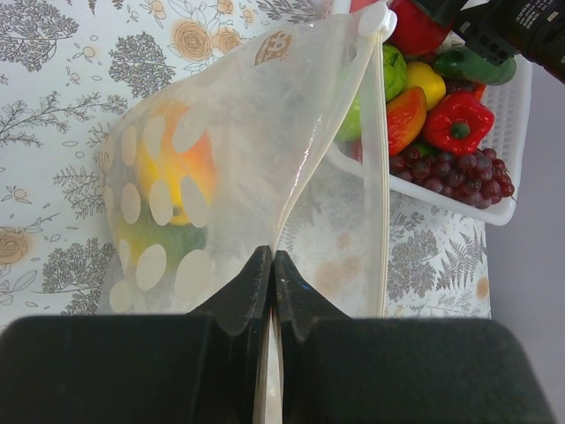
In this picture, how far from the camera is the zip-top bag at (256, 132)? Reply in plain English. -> Its depth is about 15.6 cm.
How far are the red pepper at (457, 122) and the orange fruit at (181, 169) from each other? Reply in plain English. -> About 37.5 cm.
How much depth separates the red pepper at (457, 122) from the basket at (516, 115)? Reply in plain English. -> That's about 6.4 cm.
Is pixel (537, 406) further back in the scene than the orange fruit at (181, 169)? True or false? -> False.
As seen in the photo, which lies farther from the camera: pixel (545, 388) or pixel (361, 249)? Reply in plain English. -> Pixel (545, 388) is further away.
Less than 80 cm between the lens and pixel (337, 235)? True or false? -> True.
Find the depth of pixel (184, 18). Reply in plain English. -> Estimated at 34.3 cm.
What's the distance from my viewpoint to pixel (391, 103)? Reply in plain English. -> 40.7 cm, roughly.
